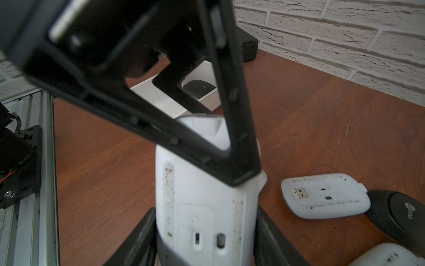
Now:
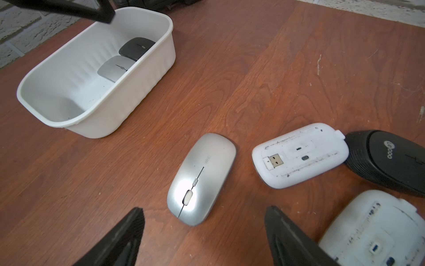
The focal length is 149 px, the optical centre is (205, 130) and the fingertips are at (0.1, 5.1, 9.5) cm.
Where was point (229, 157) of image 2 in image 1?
[260, 182]
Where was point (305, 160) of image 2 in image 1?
[328, 200]
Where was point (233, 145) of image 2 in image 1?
[265, 174]
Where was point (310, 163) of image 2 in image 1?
[332, 203]
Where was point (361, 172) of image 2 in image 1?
[382, 226]
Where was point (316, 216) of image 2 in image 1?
[336, 254]
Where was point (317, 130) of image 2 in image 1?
[341, 179]
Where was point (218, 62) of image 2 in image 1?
[259, 108]
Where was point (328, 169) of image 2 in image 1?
[350, 214]
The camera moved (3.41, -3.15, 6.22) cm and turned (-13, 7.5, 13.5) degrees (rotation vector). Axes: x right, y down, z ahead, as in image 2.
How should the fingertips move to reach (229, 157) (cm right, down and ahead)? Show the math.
Same point in image 1: (260, 182)
Lens distortion: small, but non-square pixels can throw off triangulation
Estimated depth ≈ 18.8 cm
Right of the camera ≈ 3.0 cm
Down from the camera ≈ 3.1 cm
From the fingertips = (right, down, depth) - fingertips = (3.0, 3.1, 18.8) - (0.1, 5.1, 9.5) = (2.9, -2.0, 9.3) cm
Between the fingers? no
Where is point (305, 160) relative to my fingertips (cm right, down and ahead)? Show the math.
Same point in image 1: (328, 200)
Lens distortion: small, but non-square pixels can throw off triangulation
Estimated depth ≈ 17.1 cm
Right of the camera ≈ 11.6 cm
Down from the camera ≈ 3.2 cm
From the fingertips = (right, down, depth) - fingertips = (11.6, 3.2, 17.1) - (0.1, 5.1, 9.5) = (11.5, -1.9, 7.6) cm
Between the fingers? no
